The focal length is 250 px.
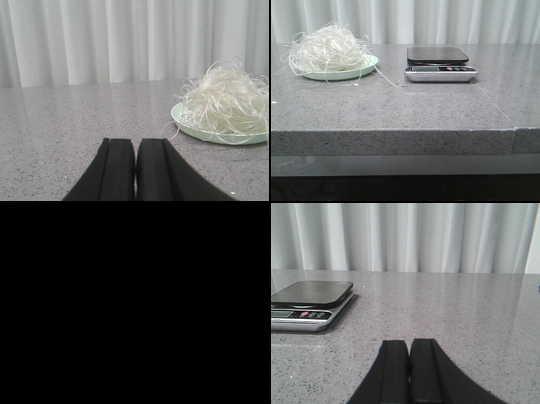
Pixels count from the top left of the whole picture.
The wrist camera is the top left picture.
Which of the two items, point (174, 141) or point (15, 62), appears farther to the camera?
point (15, 62)

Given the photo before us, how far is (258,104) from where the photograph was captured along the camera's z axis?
359 millimetres

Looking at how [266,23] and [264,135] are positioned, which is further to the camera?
[266,23]

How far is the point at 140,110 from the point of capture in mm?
531

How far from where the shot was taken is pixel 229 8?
749 mm

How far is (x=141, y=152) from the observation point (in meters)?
0.104

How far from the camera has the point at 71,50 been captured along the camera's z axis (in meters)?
0.775

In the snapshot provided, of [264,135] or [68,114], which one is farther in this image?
[68,114]

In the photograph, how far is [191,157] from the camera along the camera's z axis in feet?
1.098

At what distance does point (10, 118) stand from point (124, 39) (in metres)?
0.402

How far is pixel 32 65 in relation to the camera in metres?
0.792

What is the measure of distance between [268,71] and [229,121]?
0.555 m

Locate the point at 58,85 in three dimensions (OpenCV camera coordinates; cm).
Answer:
(-24.5, -4.8, 80.7)

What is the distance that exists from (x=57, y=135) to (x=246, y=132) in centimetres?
30.1

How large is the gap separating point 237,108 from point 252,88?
0.185 ft

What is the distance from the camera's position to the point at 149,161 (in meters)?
0.096

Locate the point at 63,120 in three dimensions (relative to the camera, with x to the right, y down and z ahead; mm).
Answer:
(-142, 39, 499)
